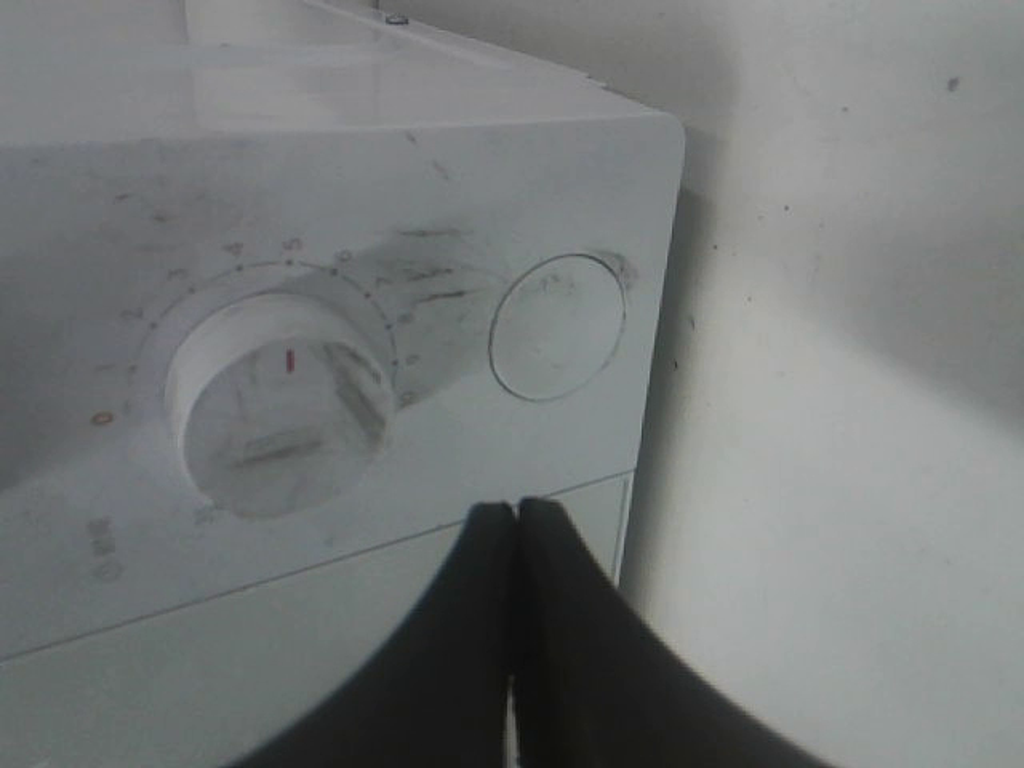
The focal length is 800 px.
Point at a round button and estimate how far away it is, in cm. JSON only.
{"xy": [556, 328], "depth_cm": 17.8}
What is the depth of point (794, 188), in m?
0.17
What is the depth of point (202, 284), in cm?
13.7
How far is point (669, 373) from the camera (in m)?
0.22
